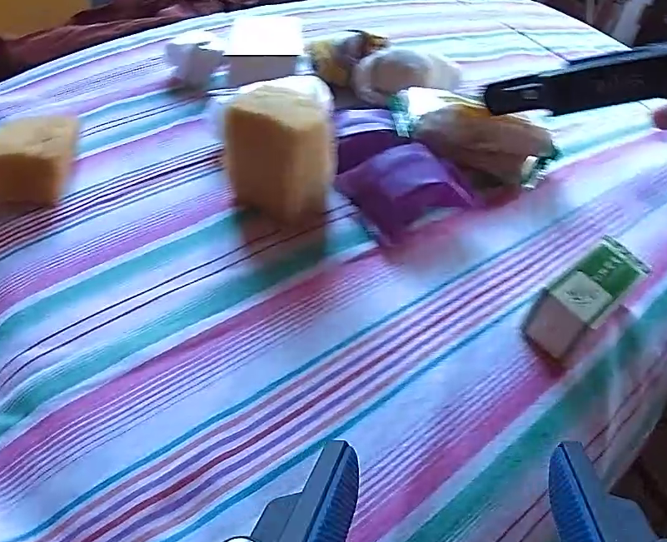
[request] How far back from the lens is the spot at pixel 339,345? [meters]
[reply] 0.217
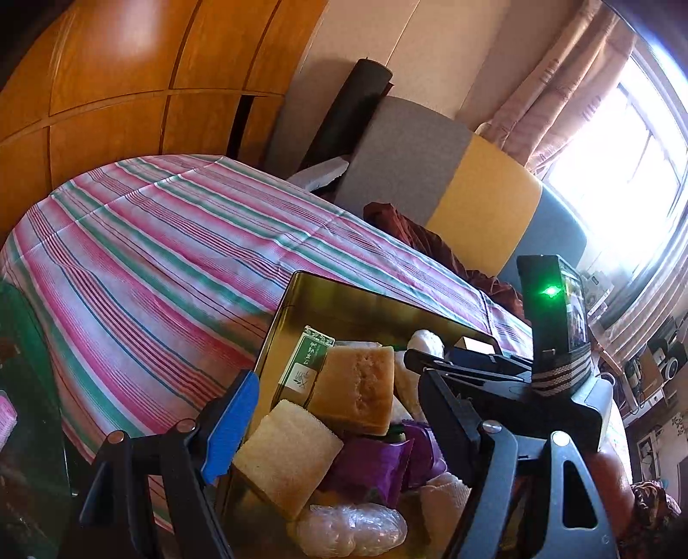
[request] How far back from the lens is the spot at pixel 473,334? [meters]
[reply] 0.308
